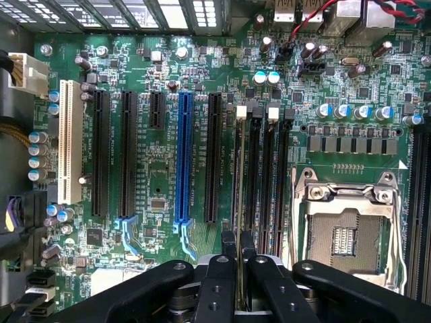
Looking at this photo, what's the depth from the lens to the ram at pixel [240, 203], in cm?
around 18.6 cm
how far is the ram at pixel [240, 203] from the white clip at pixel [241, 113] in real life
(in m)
around 0.062 m
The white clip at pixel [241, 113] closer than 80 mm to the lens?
no
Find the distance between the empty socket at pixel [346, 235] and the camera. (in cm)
around 18.6 cm
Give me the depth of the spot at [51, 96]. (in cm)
around 18.7 cm
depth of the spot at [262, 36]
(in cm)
around 18.5 cm
